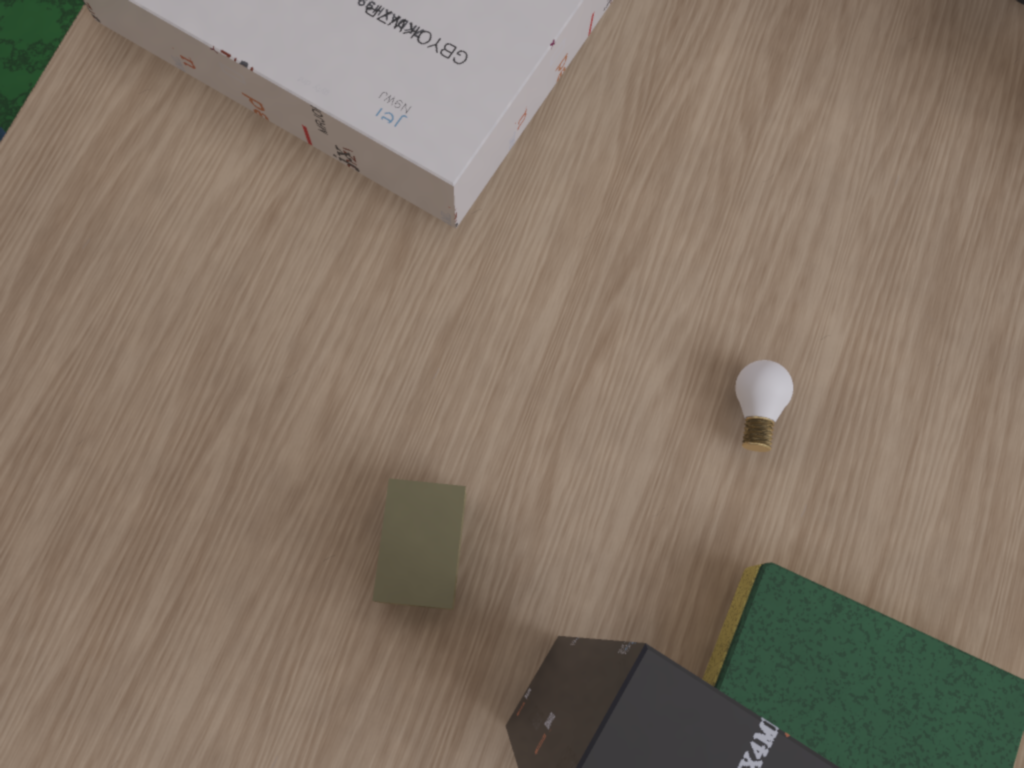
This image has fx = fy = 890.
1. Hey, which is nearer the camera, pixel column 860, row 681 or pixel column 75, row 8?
pixel column 860, row 681
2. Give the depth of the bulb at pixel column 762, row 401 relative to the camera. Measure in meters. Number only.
0.357
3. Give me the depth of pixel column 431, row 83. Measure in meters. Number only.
0.366
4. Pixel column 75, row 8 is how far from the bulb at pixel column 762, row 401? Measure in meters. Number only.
1.300
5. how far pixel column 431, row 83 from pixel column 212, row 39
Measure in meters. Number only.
0.093
